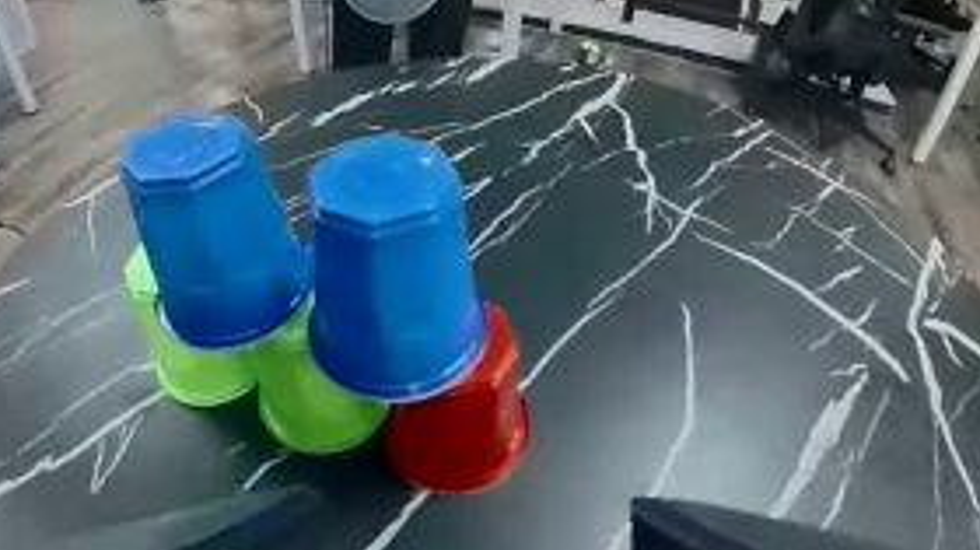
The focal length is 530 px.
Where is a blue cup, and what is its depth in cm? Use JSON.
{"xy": [229, 267], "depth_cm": 18.5}
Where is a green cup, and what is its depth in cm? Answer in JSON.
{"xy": [197, 380], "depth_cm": 25.4}
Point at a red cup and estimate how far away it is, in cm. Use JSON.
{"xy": [463, 439], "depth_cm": 21.6}
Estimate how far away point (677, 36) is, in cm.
244.3
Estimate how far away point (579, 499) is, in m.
0.235
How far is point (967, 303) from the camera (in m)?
0.333
